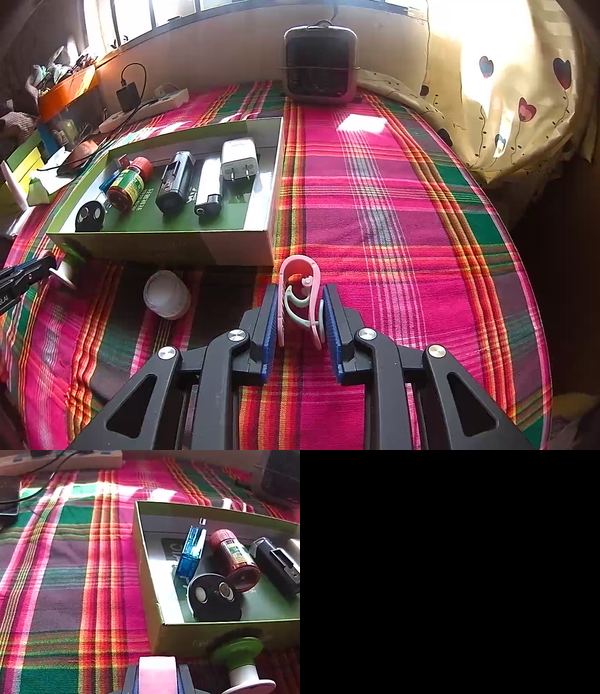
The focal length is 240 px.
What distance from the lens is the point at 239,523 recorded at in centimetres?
25.2

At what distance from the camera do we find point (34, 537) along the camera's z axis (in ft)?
0.733

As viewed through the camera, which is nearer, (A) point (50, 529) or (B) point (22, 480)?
(A) point (50, 529)

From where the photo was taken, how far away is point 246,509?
1.148 ft

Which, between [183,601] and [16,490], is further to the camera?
[16,490]

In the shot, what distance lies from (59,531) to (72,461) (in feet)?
0.731

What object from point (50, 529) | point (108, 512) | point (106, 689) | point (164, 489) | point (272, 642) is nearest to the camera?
point (106, 689)

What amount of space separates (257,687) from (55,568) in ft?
0.574

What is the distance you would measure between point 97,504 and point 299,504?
374 mm

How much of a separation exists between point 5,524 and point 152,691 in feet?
0.802

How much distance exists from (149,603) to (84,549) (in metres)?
0.098

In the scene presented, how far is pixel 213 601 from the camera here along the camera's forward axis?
158 mm

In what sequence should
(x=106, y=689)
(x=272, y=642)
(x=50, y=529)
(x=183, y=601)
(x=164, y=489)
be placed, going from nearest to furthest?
(x=106, y=689)
(x=272, y=642)
(x=183, y=601)
(x=50, y=529)
(x=164, y=489)

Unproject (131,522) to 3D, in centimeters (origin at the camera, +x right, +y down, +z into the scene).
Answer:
(-2.0, -5.5, 26.2)

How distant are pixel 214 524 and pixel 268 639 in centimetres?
14.3

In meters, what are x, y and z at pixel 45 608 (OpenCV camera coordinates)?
(-0.076, 0.025, 0.162)

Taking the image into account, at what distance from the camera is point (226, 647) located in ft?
0.413

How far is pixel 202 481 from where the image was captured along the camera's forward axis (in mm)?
420

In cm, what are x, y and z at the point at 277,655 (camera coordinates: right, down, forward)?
(9.6, 6.0, 15.5)

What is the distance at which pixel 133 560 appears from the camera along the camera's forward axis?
0.213 metres

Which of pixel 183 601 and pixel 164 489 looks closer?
pixel 183 601

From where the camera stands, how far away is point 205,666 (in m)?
0.143

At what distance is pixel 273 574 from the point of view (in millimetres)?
215
